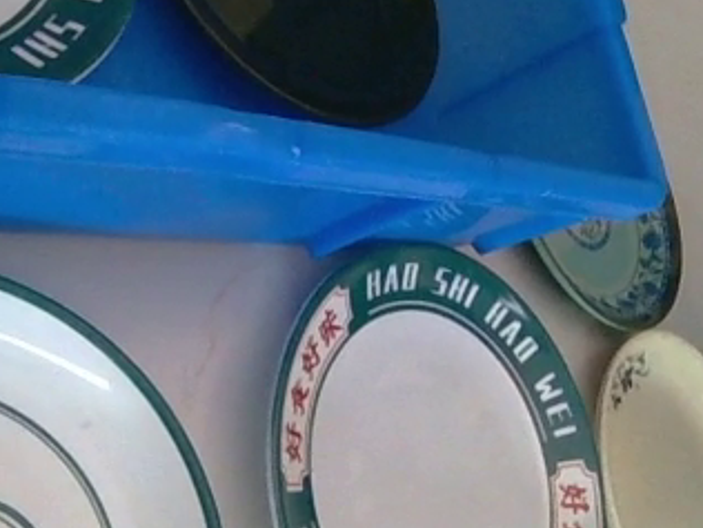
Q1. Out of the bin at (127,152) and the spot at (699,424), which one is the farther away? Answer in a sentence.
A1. The spot at (699,424) is more distant.

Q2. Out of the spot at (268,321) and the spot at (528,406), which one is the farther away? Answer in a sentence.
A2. The spot at (528,406) is more distant.

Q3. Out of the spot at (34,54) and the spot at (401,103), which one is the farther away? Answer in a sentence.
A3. The spot at (401,103) is more distant.

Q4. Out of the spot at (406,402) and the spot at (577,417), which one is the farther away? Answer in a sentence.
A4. The spot at (577,417) is more distant.

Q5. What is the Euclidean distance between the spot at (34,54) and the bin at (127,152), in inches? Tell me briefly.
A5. roughly 3.9 in

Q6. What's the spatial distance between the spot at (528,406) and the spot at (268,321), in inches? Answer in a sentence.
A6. It comes to 5.3 in.

